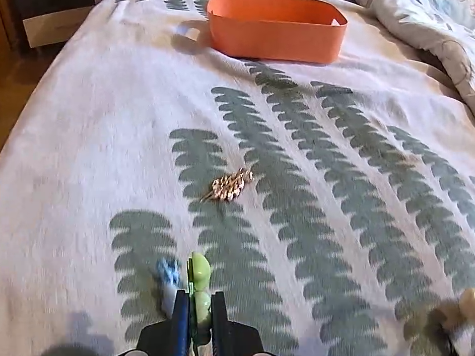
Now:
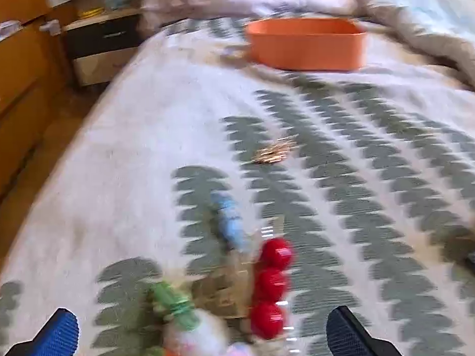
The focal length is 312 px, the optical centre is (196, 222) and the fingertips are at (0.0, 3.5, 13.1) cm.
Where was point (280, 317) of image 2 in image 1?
out of view
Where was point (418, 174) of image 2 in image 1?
[394, 221]
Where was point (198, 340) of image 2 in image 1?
out of view
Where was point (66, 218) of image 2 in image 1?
out of view
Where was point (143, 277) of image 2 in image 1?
out of view
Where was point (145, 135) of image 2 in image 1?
[79, 159]
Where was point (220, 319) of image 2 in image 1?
out of view
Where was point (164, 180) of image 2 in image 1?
[100, 232]
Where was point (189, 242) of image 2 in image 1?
[130, 324]
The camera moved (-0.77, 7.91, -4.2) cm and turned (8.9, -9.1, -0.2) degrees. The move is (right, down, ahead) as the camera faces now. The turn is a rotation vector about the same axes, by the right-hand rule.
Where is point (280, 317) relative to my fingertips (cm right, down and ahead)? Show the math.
In image 1: out of view, so can't triangulate
Estimated depth ≈ 14.0 cm
Right of the camera ≈ 4.0 cm
Down from the camera ≈ 4.5 cm
Offset = (right, down, depth) - fingertips = (4.0, 4.5, 14.0) - (0.0, 3.5, 13.1) = (4.0, 1.0, 0.9) cm
Is that point where the fingertips would close? maybe
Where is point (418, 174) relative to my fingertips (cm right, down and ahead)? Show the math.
In image 1: (394, 221)
Lens distortion: too large to triangulate
Estimated depth ≈ 23.9 cm
Right of the camera ≈ 21.1 cm
Down from the camera ≈ -4.6 cm
Offset = (right, down, depth) - fingertips = (21.1, -4.6, 23.9) - (0.0, 3.5, 13.1) = (21.1, -8.1, 10.8) cm
Is that point where the fingertips would close? no
